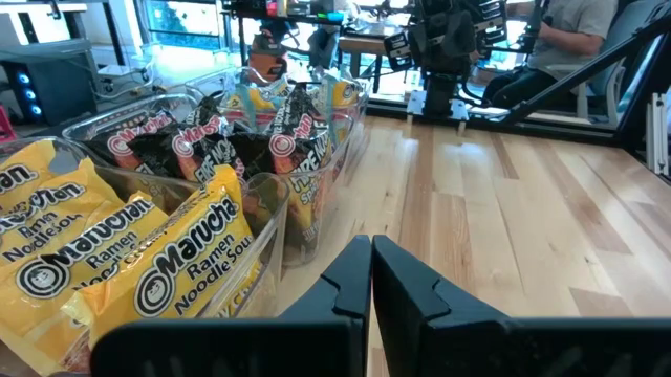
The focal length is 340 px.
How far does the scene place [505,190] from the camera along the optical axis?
0.492m

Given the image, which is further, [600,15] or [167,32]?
[167,32]

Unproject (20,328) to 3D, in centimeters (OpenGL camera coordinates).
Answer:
(-16.3, -7.0, -17.2)

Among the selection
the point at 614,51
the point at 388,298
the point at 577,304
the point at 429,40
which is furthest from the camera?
the point at 614,51

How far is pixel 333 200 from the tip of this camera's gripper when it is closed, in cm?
32.7

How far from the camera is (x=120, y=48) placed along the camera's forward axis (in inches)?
133.48

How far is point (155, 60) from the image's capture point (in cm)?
385.2

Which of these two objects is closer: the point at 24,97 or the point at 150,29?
the point at 24,97

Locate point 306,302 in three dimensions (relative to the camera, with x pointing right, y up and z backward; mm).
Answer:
(-6, -21, -65)

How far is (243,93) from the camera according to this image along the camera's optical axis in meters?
0.493

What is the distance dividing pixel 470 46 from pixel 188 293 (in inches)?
19.87

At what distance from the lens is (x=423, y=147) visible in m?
0.618

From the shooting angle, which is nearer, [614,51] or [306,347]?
[306,347]

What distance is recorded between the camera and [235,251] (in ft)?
0.699

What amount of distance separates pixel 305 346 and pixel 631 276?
0.433 meters

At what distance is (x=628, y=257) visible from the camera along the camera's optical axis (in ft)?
1.211

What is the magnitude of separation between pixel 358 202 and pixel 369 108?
1.280 feet

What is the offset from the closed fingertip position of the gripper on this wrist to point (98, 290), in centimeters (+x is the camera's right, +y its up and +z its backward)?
(-11.4, -2.4, -3.6)

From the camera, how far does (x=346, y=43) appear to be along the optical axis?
6.388 feet

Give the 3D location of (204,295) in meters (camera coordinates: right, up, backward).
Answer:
(-0.075, -0.059, -0.190)

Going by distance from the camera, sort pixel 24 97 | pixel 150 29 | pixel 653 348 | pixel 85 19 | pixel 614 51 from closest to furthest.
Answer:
pixel 653 348 → pixel 614 51 → pixel 24 97 → pixel 85 19 → pixel 150 29

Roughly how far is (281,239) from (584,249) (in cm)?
33.9

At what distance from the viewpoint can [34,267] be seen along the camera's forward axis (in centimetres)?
18.9

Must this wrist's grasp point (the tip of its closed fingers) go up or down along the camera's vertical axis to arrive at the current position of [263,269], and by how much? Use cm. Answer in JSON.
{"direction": "down", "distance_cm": 3.5}

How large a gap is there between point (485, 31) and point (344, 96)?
256 mm

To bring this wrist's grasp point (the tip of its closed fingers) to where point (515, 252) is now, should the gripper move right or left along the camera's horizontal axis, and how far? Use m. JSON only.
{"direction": "right", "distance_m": 0.181}

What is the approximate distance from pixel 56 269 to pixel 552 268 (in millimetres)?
413
